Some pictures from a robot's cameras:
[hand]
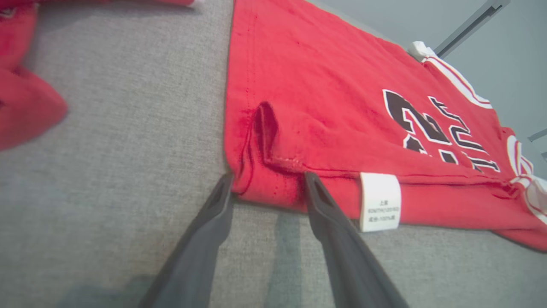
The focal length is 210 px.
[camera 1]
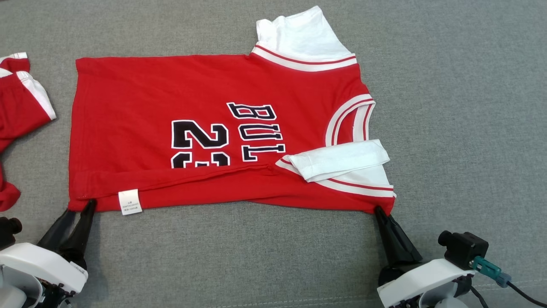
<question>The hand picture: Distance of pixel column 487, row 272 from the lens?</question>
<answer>about 6.2 inches</answer>
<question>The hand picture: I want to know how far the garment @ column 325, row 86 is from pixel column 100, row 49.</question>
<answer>about 5.5 inches</answer>
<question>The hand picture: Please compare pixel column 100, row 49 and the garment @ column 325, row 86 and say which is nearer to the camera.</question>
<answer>pixel column 100, row 49</answer>
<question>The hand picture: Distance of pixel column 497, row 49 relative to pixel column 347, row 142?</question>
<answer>about 37.9 inches</answer>
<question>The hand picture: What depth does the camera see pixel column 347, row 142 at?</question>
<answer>about 4.7 inches</answer>
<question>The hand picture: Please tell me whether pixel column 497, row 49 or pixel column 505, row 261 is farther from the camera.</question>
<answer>pixel column 497, row 49</answer>
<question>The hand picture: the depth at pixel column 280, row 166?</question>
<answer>about 4.0 inches</answer>
